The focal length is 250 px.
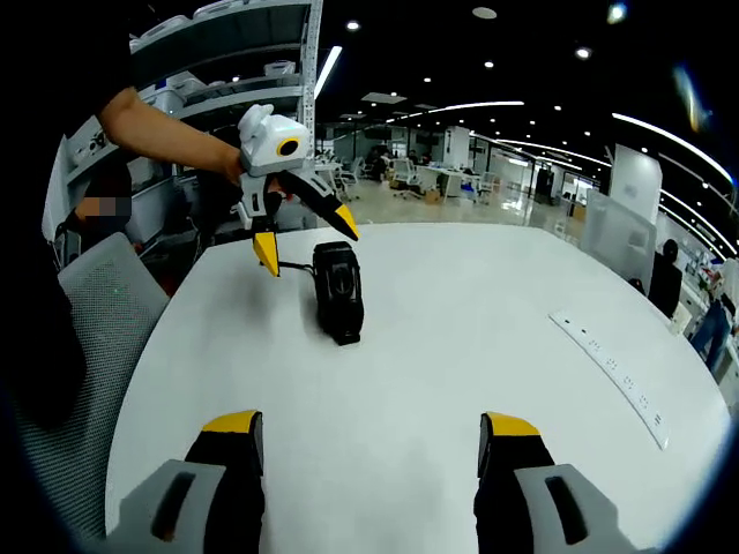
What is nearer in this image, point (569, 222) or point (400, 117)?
point (569, 222)

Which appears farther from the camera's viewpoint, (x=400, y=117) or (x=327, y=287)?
(x=400, y=117)

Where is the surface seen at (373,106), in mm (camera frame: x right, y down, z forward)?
(31, -4118, 4190)

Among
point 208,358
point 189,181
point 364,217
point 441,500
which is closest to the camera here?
point 441,500

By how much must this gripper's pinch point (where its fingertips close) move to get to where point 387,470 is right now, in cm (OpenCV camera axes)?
(0.7, 6.4, 1.7)

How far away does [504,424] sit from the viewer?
0.075m

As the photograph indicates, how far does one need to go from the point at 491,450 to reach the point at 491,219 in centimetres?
390.1

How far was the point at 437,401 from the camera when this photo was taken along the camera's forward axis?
0.194 metres

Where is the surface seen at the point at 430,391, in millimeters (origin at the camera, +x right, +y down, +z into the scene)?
(52, 87, 203)

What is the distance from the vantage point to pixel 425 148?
477.8 centimetres

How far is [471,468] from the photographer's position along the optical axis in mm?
139

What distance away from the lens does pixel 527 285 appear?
0.375m

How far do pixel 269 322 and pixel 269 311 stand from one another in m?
0.024

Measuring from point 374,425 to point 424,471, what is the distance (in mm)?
55

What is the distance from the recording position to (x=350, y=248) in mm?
257

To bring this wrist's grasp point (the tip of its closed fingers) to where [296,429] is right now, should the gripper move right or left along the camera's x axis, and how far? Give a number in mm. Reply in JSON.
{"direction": "left", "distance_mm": 64}

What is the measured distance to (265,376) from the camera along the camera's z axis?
207 mm

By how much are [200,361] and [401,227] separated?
526 millimetres

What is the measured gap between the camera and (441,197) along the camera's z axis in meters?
4.132

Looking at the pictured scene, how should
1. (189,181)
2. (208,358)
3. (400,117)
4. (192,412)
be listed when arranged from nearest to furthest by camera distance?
(192,412) < (208,358) < (189,181) < (400,117)

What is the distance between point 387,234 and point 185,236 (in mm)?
986

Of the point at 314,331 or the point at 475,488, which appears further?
the point at 314,331

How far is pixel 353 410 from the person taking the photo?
0.610 feet

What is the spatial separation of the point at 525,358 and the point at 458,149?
578.7cm

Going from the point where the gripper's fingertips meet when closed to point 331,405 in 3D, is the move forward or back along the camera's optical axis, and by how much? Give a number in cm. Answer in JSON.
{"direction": "forward", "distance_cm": 6.3}

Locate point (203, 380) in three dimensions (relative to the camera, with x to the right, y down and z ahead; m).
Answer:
(-0.168, 0.086, 0.192)

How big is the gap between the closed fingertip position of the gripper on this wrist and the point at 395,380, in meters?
0.091
